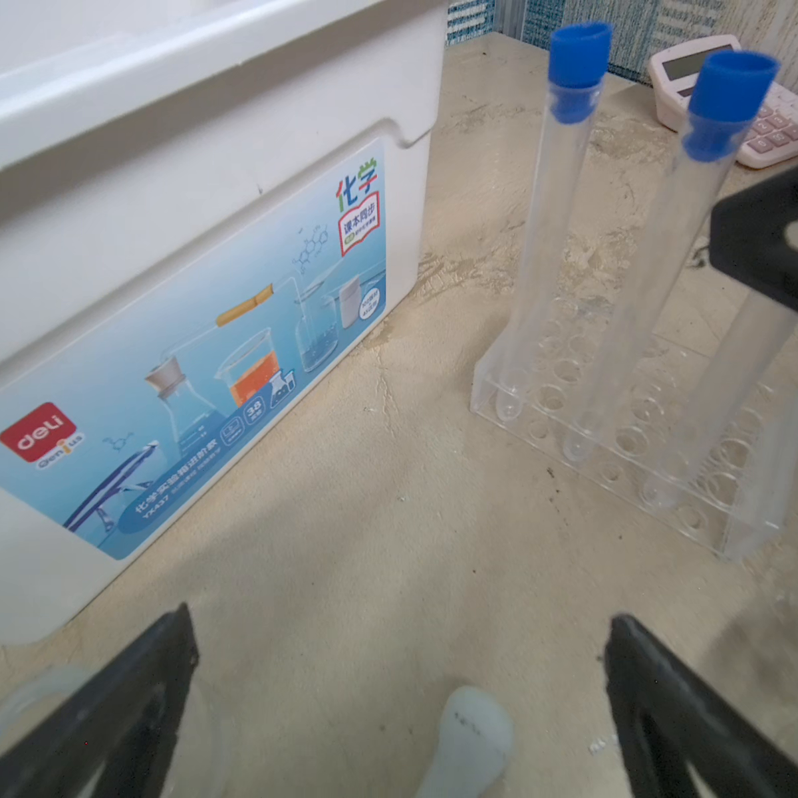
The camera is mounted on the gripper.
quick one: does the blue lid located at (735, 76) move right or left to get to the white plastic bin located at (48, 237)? left
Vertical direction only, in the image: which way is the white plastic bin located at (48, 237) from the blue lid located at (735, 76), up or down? down
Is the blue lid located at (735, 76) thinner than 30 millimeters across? yes
